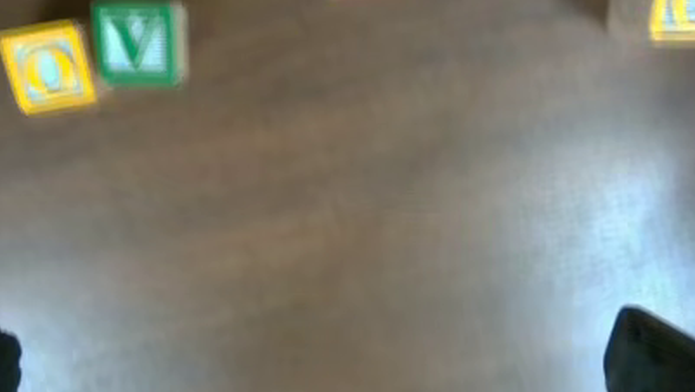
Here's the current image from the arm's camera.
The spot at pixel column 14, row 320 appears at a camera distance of 272 millimeters.
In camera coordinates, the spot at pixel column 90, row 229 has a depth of 260 millimeters.
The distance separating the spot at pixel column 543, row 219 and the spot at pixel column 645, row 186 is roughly 53 millimeters.
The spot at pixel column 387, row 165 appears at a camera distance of 269 millimeters.
